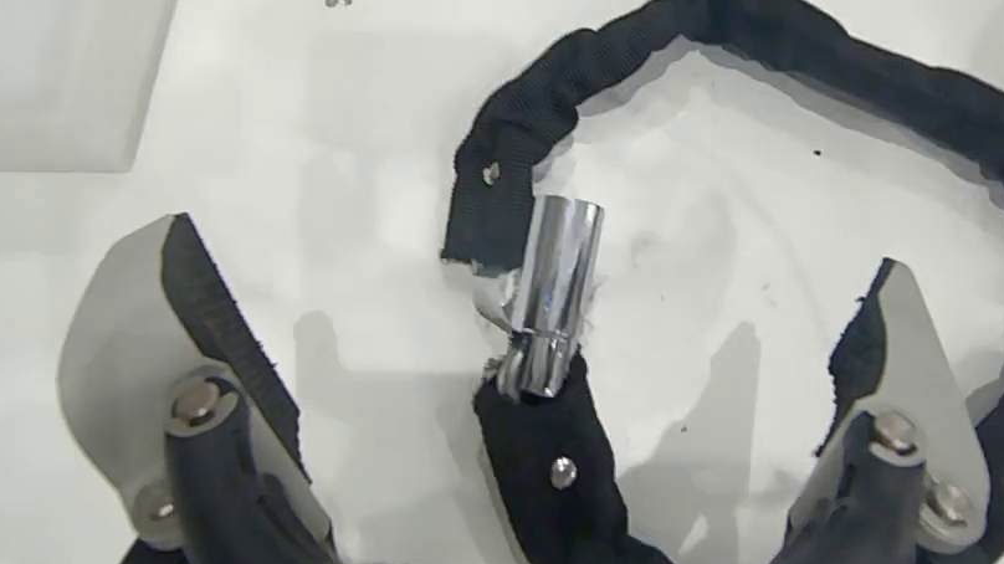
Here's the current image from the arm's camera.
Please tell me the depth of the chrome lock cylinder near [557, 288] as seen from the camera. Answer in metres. About 0.146 m from the camera.
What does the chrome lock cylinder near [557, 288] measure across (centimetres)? Just about 1.9 cm.
